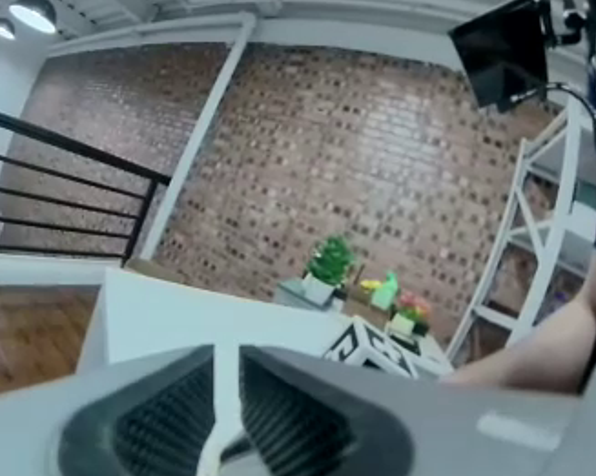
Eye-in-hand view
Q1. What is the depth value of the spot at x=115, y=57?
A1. approximately 101.0 in

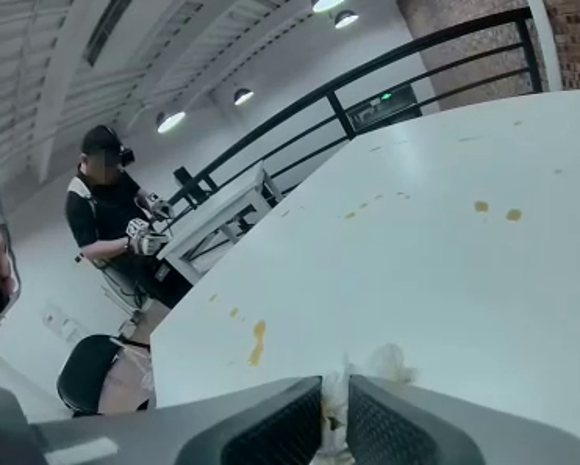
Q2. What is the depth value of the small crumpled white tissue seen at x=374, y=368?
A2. approximately 4.2 in

